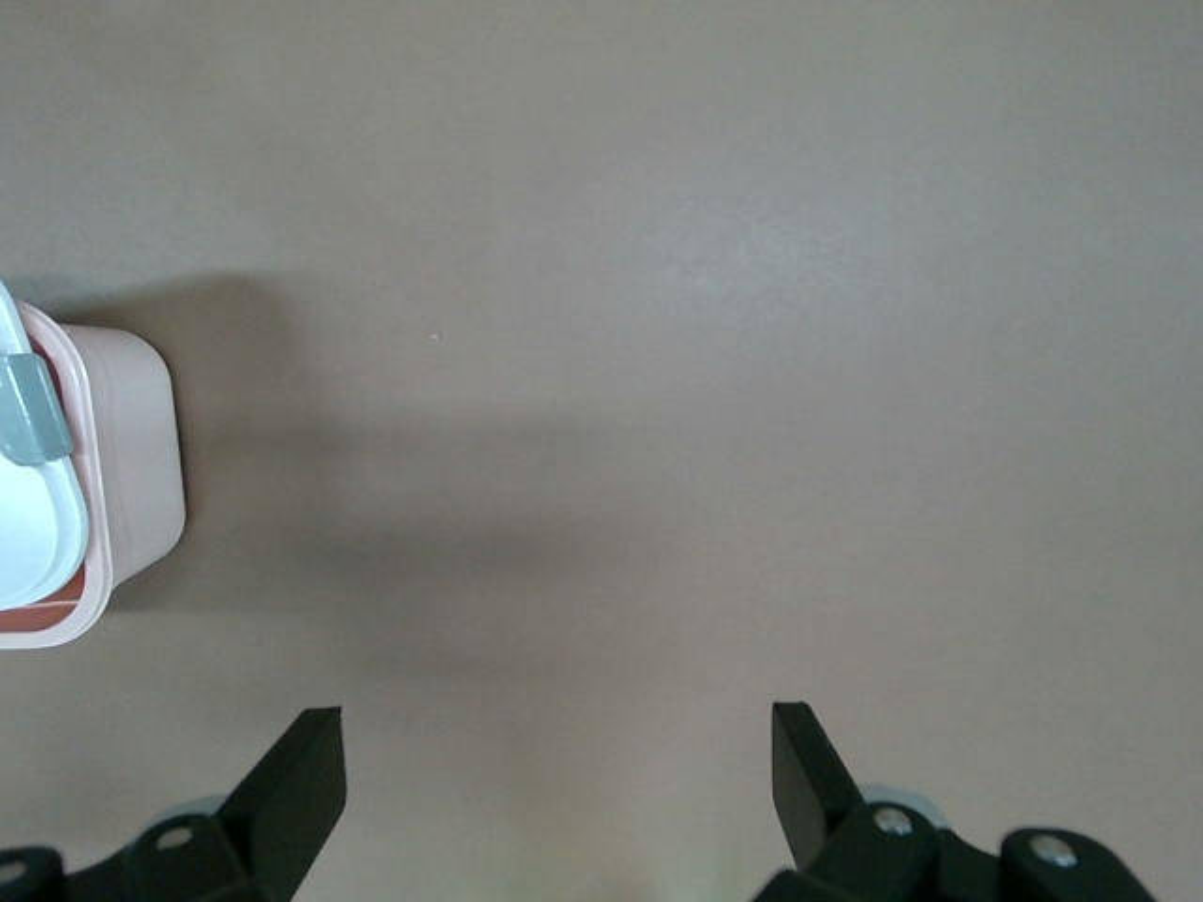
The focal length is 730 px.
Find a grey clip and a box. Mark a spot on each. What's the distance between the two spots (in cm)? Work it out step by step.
Grey clip: at (32, 410), depth ~ 43.7 cm
Box: at (106, 472), depth ~ 48.0 cm
Difference in the image plane ~ 4.1 cm
Depth difference = 48.0 - 43.7 = 4.3 cm
Distance = sqrt(difference in the image plane**2 + depth difference**2) = sqrt(4.1**2 + 4.3**2) = 5.9 cm
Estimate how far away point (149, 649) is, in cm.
63.7
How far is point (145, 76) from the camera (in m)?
0.555
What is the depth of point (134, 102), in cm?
55.9
